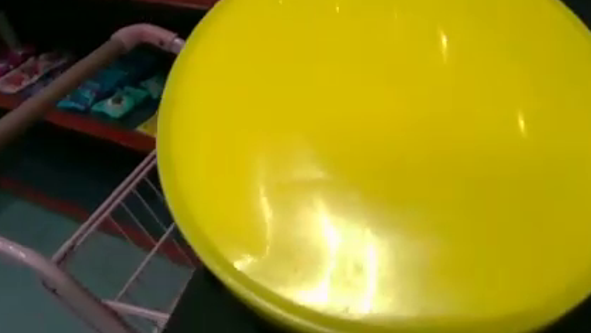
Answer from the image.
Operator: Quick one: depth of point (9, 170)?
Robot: About 78.2 inches.
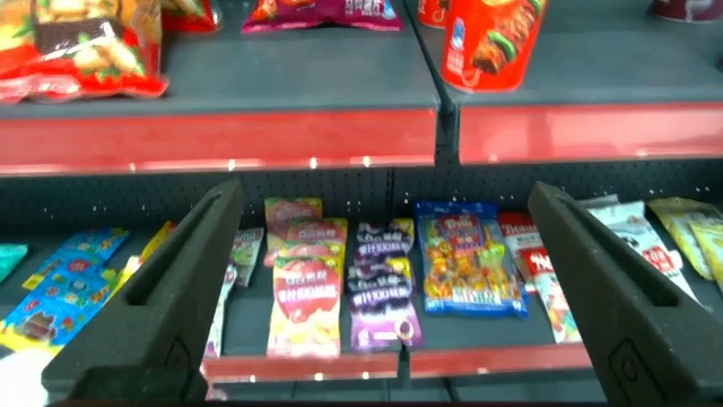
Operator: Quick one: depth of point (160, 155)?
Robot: About 10.8 inches.
